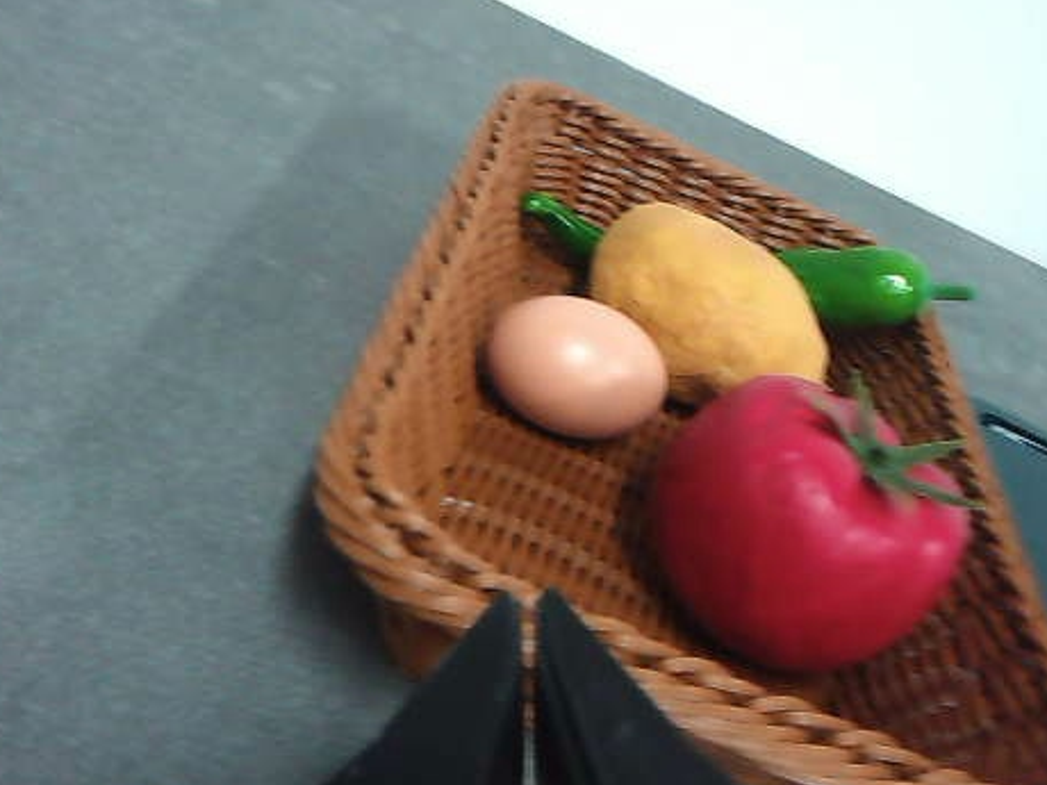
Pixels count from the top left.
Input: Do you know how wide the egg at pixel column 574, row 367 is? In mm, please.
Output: 60 millimetres
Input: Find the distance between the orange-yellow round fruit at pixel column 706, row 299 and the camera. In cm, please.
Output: 34.4 centimetres
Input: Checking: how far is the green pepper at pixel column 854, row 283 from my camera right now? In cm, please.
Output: 39.8 centimetres
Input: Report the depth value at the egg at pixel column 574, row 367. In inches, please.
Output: 12.2 inches
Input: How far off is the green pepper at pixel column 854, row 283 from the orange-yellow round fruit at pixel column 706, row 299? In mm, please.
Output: 86 millimetres
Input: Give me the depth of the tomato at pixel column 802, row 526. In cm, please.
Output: 25.2 centimetres
